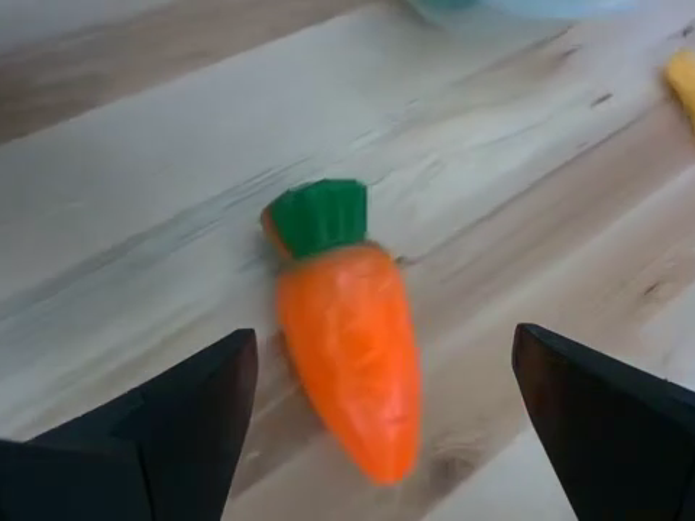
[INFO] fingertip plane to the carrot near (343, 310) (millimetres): 22
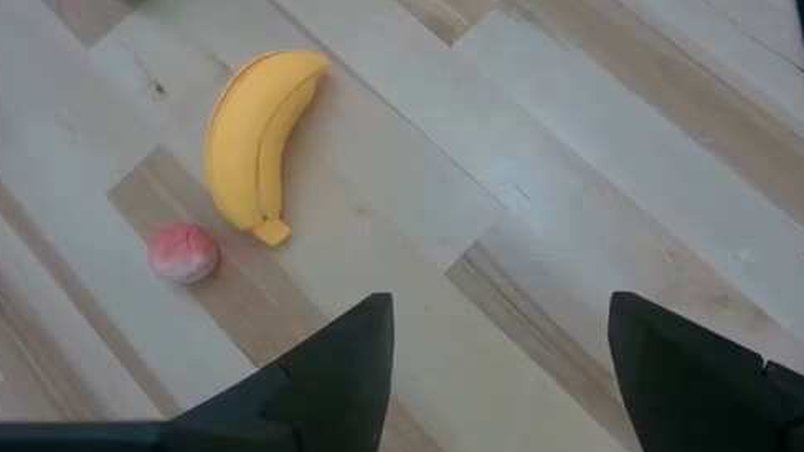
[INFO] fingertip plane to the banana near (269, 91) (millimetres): 155
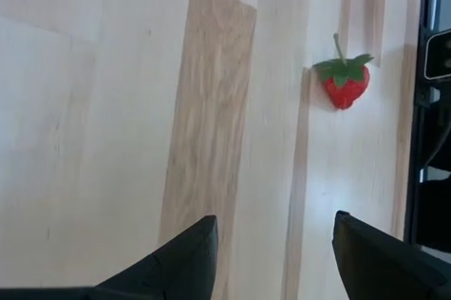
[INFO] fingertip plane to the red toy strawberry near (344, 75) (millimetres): 126
